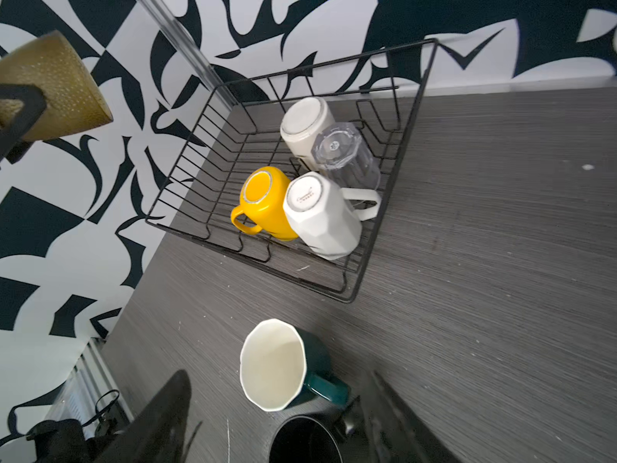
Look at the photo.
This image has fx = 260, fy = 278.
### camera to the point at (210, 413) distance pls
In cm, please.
The distance between the lens and the point at (210, 413) is 39.7 centimetres.

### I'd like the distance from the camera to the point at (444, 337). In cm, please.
The point at (444, 337) has a depth from the camera of 31.9 centimetres.

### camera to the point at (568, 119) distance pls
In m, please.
The estimated depth of the point at (568, 119) from the camera is 0.360 metres.

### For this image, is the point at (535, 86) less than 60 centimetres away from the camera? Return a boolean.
True

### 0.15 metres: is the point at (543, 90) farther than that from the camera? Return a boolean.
True

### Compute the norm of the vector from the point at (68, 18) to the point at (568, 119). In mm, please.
distance from the point at (68, 18) to the point at (568, 119) is roughly 816 millimetres

